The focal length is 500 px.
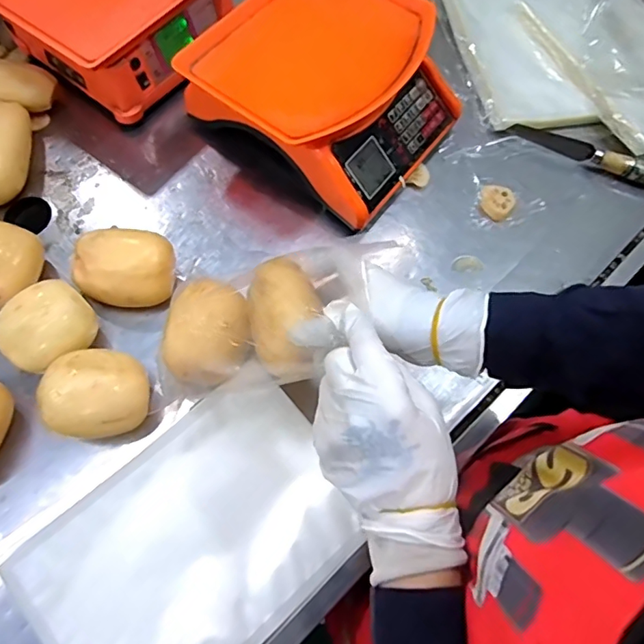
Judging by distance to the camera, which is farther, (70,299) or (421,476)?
(70,299)

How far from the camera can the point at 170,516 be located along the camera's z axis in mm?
478

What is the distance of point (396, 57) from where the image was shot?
22.84 inches

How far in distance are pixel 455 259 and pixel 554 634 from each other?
458 mm

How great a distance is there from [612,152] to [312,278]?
473 mm

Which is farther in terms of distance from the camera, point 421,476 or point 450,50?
point 450,50

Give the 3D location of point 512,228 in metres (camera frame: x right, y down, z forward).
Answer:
(0.236, -0.118, 0.642)

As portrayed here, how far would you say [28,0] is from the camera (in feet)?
1.789

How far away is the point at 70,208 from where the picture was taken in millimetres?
595

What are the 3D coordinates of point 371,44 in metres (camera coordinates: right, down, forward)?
(0.058, -0.333, 0.582)

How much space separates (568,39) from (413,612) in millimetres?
766

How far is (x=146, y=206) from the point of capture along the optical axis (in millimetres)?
613

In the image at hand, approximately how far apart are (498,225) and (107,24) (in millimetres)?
542

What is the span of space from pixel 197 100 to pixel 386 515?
540 millimetres

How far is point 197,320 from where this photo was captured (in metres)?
0.476

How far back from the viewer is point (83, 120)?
2.131 feet

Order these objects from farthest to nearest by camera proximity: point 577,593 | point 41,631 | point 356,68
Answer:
point 356,68 > point 41,631 > point 577,593

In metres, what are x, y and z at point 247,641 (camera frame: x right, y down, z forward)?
(-0.065, 0.269, 0.436)

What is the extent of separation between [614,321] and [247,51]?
1.559ft

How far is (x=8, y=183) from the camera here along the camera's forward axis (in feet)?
1.833

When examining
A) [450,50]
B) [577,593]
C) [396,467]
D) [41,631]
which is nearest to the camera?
[577,593]

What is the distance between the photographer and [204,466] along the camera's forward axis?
0.496 m
